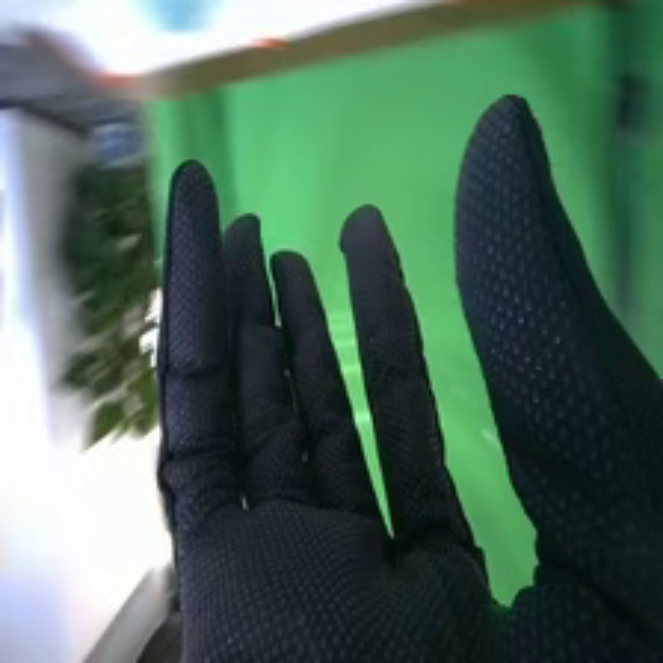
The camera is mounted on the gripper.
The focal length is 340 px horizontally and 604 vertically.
**Question:** What's the z-distance of the spot at (406, 229) from the camera, in centimetres?
**Answer:** The z-distance from the camera to the spot at (406, 229) is 112.7 cm.

**Question:** What depth would a depth sensor at the camera report for the spot at (469, 105), in centimetres?
**Answer:** The picture puts the spot at (469, 105) at a depth of 107.3 cm.

**Question:** whether the spot at (330, 149) is farther from the viewer than the spot at (78, 486)
**Answer:** No.

**Question:** Say the depth of the spot at (463, 42). [centimetres]
**Answer:** The spot at (463, 42) sits 105.1 cm from the camera.

**Question:** Depth reading at the spot at (34, 472), in centimetres?
**Answer:** The depth of the spot at (34, 472) is 246.2 cm.

